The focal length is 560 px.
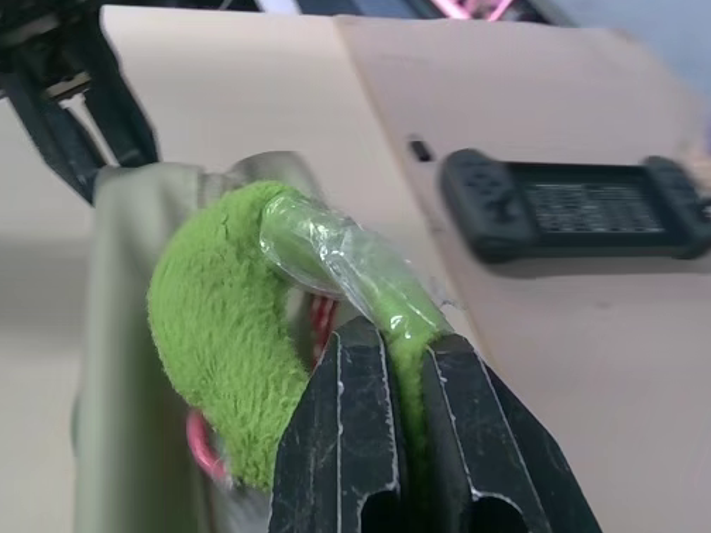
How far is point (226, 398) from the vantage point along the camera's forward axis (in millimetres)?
97

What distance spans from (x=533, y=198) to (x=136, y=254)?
32.6 cm

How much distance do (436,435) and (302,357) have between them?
4.1 centimetres

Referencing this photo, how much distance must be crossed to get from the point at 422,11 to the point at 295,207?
1033mm

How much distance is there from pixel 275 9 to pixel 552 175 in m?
0.676

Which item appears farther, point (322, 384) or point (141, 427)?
point (141, 427)

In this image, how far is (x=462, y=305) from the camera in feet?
1.166

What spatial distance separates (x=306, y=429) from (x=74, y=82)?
0.170 meters

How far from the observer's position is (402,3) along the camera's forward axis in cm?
103.7

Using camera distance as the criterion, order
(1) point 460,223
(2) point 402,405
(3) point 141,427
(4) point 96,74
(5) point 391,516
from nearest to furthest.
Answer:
1. (5) point 391,516
2. (2) point 402,405
3. (3) point 141,427
4. (4) point 96,74
5. (1) point 460,223

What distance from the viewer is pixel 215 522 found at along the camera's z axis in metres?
0.109

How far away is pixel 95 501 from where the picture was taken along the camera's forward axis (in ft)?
0.303

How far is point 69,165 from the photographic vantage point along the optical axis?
172mm

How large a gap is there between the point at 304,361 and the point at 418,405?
31mm

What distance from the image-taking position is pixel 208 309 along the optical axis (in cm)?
10.6

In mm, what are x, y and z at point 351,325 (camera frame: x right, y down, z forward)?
(0, 10, 92)

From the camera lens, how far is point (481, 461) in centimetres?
6.1

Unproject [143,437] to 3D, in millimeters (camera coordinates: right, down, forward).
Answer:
(-40, 32, 104)

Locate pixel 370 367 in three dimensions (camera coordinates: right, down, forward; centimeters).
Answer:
(0.2, 1.4, 7.7)

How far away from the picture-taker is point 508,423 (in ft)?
0.221

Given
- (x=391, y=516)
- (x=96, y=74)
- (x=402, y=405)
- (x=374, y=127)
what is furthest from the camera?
(x=374, y=127)

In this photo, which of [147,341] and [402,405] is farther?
[147,341]

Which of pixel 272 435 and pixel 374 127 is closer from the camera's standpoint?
pixel 272 435
